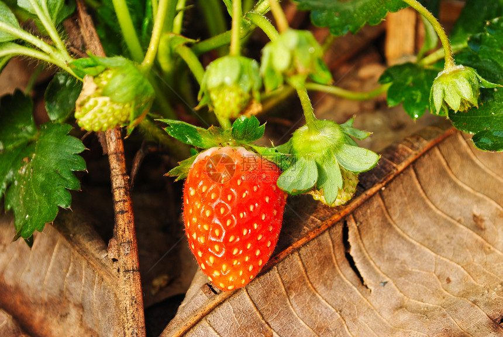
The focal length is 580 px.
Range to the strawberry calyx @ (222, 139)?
5.7 inches.
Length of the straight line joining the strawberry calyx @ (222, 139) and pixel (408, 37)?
4.0 inches.
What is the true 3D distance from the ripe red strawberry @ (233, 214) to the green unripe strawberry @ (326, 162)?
1.0 inches.
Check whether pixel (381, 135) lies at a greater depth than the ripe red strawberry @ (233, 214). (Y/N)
Y.
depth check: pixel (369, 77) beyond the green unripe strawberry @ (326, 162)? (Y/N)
Y.
